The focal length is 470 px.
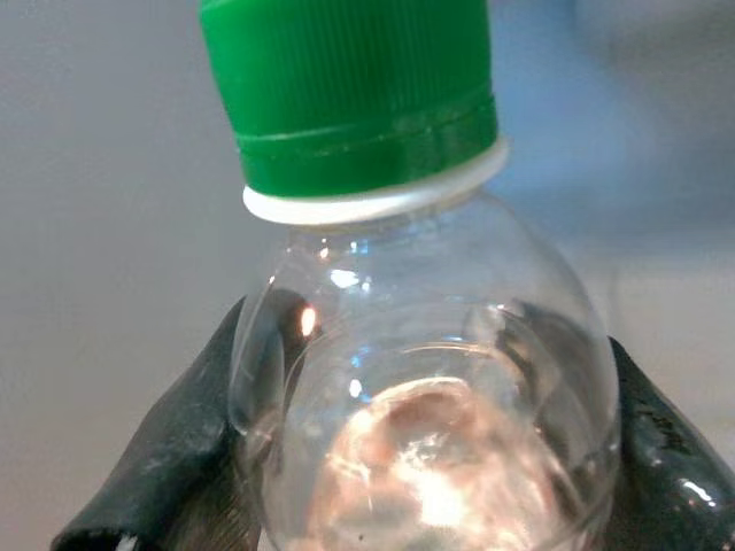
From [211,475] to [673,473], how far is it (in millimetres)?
59

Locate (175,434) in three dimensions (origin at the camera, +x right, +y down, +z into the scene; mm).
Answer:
(-25, 21, 59)

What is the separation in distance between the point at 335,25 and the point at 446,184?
0.023 m

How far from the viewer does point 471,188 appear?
6.1cm

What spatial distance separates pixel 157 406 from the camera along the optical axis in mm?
66

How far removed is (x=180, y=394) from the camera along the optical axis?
0.065 metres

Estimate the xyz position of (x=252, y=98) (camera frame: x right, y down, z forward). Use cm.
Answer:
(-1.4, -2.1, 5.7)

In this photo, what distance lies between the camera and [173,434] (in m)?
0.059

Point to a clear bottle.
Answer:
(422, 402)

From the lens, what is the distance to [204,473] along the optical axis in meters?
0.059

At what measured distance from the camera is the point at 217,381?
6.7 centimetres

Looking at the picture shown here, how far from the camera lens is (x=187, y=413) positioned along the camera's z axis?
0.062m

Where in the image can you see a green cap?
(351, 92)

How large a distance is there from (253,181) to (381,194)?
1.8 cm

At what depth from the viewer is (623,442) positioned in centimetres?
6.5
